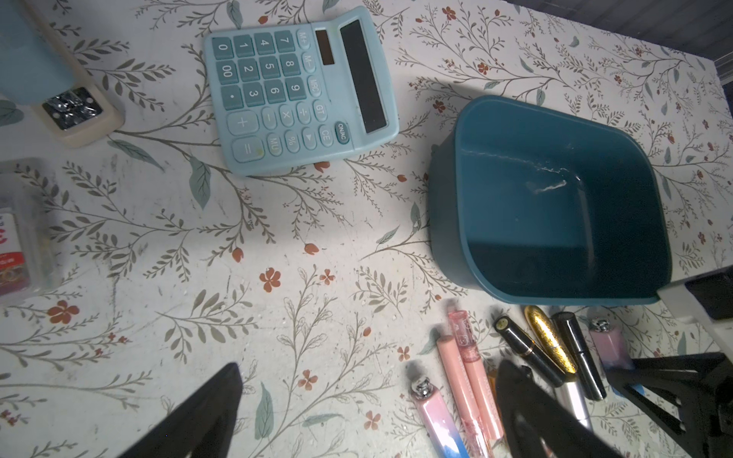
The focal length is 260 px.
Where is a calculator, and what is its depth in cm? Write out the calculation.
Pixel: (301, 83)
Opposite edges: (213, 107), (389, 76)
Size in the image = √((389 - 213)² + (107 - 76)²) = 179 px
Physical size ≈ 14.6 cm
Distance from the camera = focal length × physical size / size in the image = 260 × 14.6 / 179 = 21.2 cm
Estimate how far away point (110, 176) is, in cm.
18.8
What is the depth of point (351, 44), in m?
0.228
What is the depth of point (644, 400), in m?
0.247
